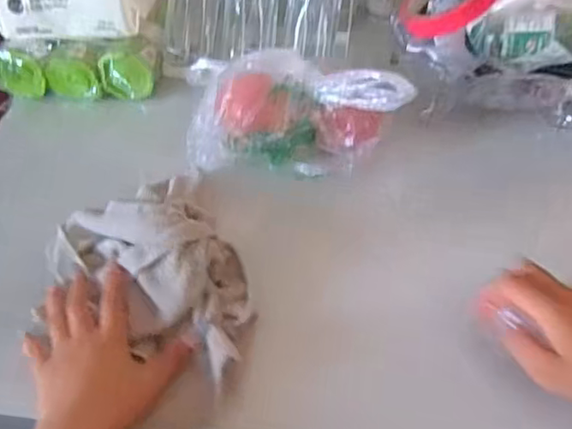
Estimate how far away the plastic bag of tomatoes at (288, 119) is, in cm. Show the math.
Opposite edges: (203, 95), (413, 101)
Actual size ≈ 21.3 cm
Apparent size = √((413 - 203)² + (101 - 95)²) = 210 px
Focal length ≈ 590 px
Distance = focal length × actual size / apparent size = 590 × 21.3 / 210 = 59.8 cm
